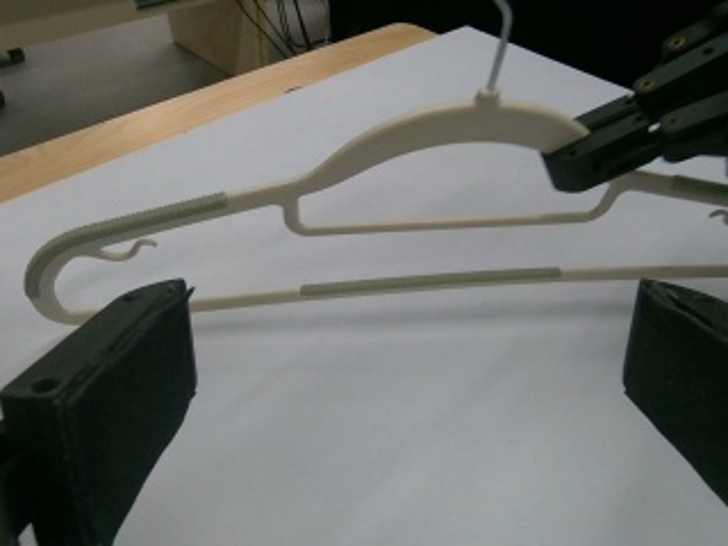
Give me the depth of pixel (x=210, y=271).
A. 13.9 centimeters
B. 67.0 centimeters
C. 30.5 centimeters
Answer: C
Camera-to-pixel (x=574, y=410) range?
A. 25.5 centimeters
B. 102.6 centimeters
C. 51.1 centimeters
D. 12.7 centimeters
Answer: A
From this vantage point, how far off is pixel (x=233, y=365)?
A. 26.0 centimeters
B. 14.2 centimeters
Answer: A
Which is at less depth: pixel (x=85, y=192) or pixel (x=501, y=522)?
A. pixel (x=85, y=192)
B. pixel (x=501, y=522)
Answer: B
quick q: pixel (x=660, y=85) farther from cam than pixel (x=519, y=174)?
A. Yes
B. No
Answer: B
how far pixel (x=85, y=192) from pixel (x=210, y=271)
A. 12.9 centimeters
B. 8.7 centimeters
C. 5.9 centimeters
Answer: A
